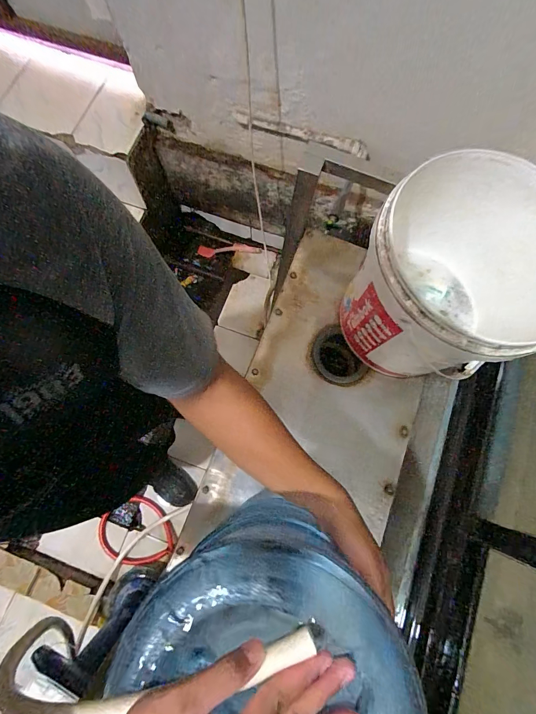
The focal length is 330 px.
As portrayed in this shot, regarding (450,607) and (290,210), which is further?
(290,210)

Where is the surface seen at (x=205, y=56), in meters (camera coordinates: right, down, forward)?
(-0.167, -0.799, 0.887)

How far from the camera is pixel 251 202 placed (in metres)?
1.29

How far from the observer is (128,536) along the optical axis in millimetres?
1258

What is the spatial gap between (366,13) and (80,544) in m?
1.73

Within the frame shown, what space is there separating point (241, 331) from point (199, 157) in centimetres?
67.3

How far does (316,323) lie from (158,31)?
895 millimetres

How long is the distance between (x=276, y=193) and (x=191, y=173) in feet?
1.11

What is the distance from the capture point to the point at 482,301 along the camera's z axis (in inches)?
27.13

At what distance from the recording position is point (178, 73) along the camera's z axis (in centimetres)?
96.3

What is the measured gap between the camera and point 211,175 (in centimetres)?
123.6

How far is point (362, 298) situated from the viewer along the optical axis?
1.901 feet

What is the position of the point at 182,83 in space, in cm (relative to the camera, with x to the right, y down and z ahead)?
(-25.2, -80.9, 98.5)

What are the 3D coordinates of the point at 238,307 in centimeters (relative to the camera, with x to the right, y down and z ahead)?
(-13.3, -22.1, 149.3)

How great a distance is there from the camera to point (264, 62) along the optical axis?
0.83 meters

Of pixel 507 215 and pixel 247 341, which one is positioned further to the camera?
pixel 247 341

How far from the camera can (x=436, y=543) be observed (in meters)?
0.65

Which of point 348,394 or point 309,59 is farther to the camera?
point 309,59

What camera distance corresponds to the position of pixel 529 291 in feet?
2.02

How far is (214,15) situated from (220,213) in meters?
0.66

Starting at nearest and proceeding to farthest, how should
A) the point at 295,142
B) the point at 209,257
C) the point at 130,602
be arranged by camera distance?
the point at 295,142
the point at 130,602
the point at 209,257

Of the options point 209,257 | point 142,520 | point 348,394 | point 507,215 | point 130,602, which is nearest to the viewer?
point 507,215

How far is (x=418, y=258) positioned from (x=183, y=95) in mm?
879
